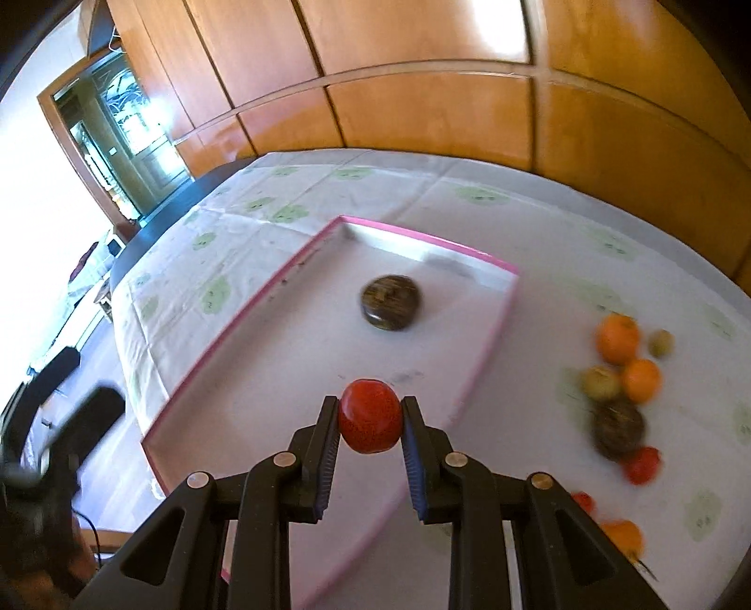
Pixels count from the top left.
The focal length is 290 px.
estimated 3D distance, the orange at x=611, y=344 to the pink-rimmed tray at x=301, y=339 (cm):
24.7
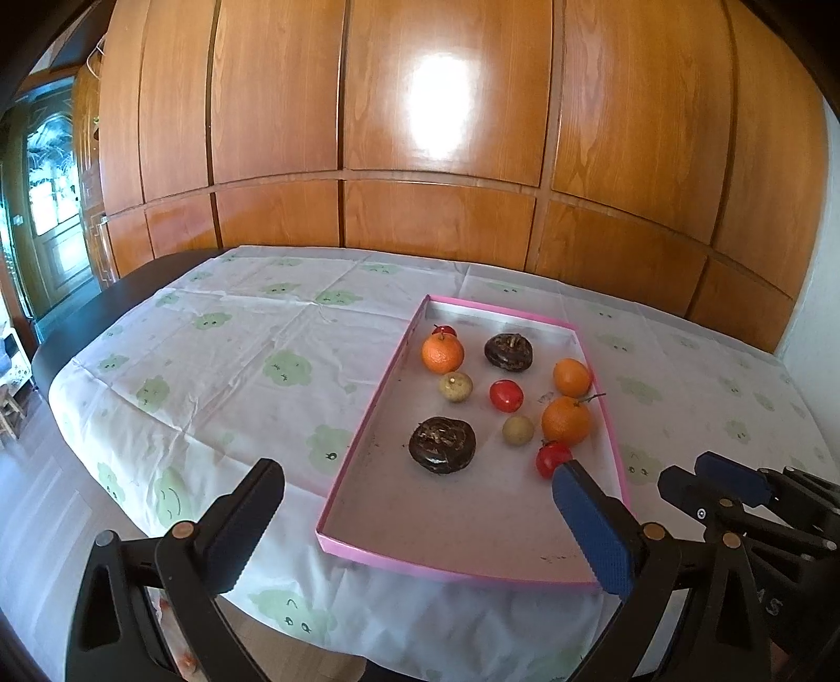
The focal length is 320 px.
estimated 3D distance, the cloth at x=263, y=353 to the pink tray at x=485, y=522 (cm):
27.7
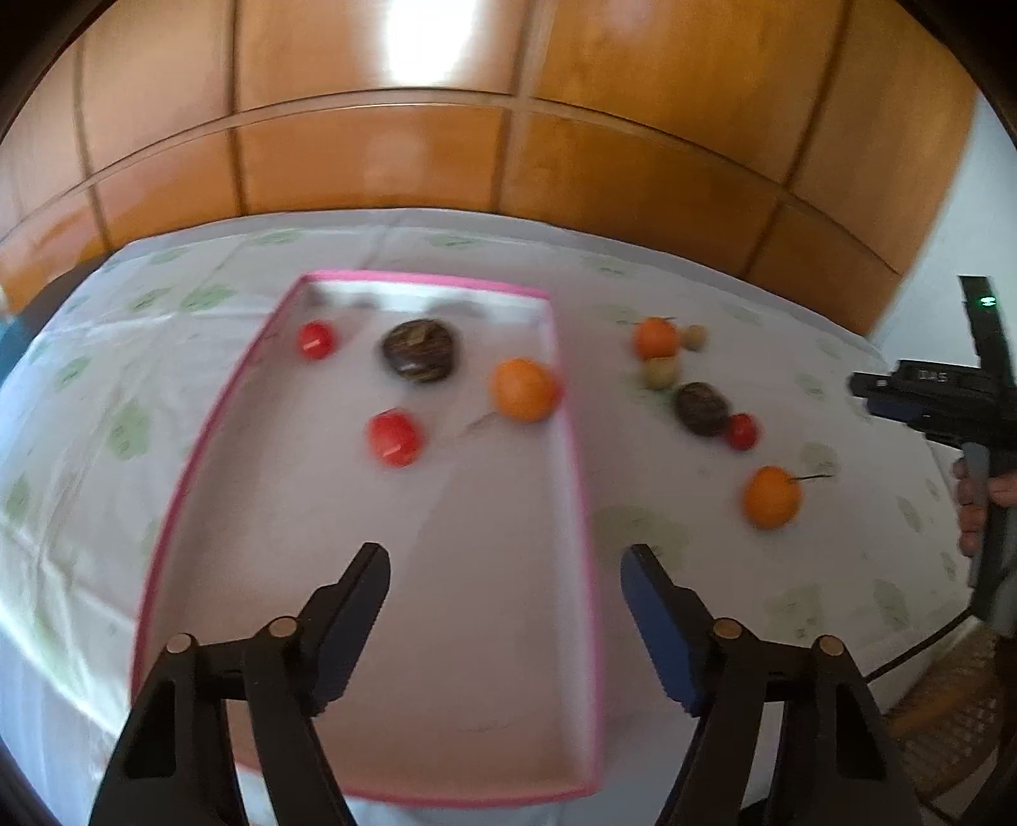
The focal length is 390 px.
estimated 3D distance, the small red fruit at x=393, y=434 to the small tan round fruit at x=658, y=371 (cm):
19.0
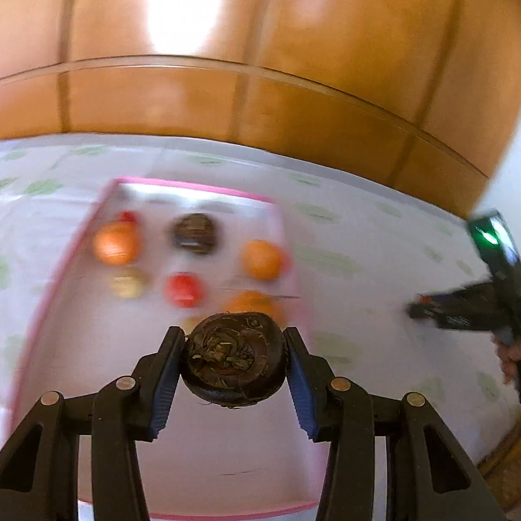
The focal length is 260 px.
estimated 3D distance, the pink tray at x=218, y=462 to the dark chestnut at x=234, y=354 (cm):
9.6
